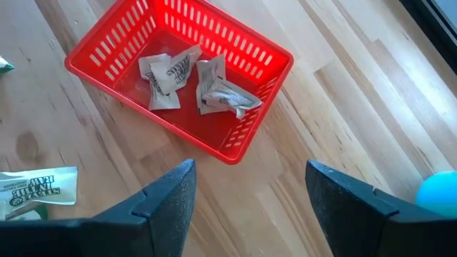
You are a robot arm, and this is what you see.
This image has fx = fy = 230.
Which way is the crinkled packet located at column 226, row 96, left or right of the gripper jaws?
Left

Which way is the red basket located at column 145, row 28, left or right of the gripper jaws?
Left

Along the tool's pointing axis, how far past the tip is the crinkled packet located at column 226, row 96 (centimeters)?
11.8 centimeters

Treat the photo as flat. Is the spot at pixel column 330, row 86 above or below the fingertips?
Above

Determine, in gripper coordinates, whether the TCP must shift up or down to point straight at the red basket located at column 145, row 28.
Up

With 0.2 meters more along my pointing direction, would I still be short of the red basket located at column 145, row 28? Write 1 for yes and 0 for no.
0

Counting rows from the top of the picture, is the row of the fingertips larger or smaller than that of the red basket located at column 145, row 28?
Larger

